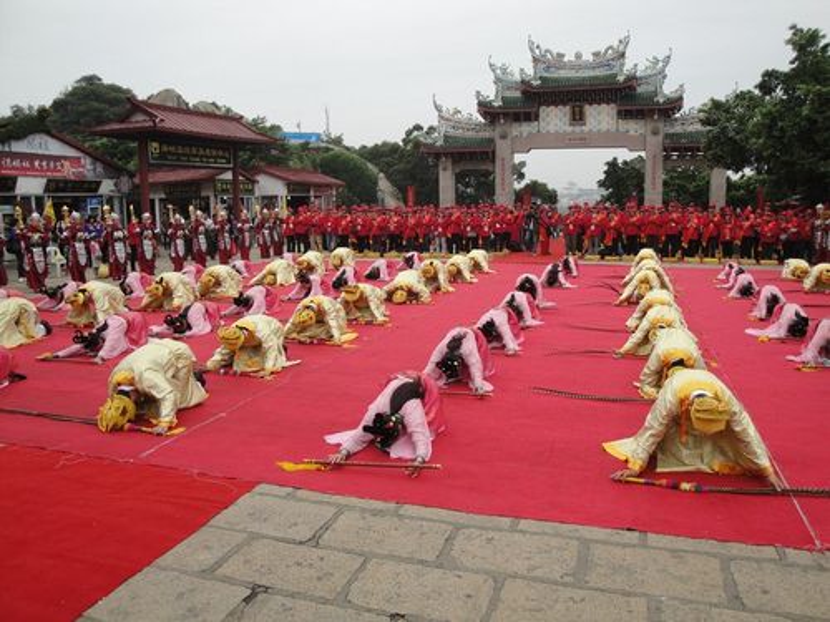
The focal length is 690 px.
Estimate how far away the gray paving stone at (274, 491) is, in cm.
411.3
